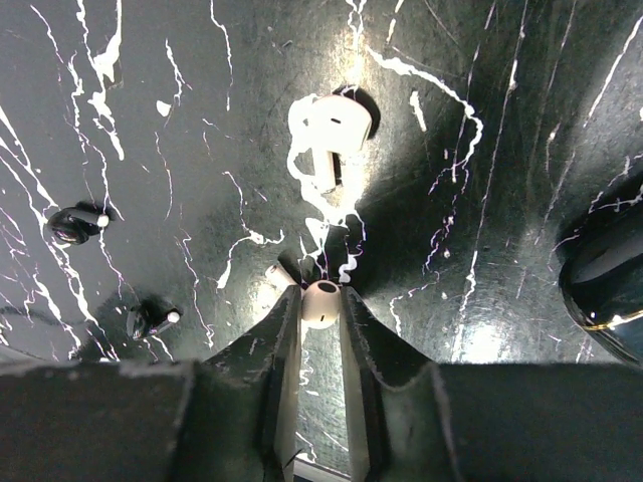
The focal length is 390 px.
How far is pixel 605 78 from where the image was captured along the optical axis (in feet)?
0.30

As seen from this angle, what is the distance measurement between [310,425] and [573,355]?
133 mm

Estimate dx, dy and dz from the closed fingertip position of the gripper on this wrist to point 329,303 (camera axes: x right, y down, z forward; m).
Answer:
(0.003, 0.002, -0.003)

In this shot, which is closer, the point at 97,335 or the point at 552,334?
the point at 552,334

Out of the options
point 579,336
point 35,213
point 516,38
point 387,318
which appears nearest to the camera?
point 516,38

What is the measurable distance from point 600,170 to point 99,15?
162 mm

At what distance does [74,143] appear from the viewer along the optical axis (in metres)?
0.17

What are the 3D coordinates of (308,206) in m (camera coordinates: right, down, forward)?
(-0.006, -0.014, 0.138)

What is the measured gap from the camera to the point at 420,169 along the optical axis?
0.12 metres

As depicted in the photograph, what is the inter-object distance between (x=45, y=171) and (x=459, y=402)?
216 mm

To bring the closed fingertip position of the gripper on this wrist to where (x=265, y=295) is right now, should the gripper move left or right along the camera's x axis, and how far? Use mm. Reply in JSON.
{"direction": "left", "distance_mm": 24}

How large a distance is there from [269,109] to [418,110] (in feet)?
0.15

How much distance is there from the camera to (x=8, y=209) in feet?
0.70

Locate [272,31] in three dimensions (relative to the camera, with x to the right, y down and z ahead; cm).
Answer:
(-1.5, -6.2, 11.3)

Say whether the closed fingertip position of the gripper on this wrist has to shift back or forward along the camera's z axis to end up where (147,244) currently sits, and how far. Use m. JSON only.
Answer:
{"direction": "forward", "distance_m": 0.034}

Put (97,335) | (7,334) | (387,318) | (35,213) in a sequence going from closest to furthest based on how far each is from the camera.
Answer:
(387,318)
(35,213)
(97,335)
(7,334)

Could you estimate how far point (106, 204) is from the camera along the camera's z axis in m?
0.18

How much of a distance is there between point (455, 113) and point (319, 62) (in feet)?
0.14

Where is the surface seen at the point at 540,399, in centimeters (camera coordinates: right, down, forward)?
(1.7, 1.2, 3.2)

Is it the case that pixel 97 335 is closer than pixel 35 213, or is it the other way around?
pixel 35 213

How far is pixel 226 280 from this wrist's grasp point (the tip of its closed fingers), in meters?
0.05

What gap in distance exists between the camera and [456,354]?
0.482ft

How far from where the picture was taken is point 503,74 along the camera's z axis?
97mm

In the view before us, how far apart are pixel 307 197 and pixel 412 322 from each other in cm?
6.1

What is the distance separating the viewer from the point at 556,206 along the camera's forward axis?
0.354ft

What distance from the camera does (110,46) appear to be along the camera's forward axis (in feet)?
0.45

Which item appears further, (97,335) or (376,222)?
(97,335)
